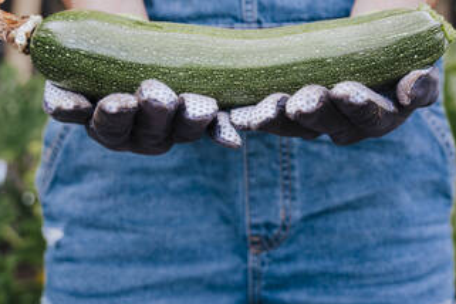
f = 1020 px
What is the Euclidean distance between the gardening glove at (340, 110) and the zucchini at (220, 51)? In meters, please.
About 0.137 meters.
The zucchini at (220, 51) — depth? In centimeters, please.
About 80.9 centimeters.
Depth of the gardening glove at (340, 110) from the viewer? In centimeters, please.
About 71.8 centimeters.
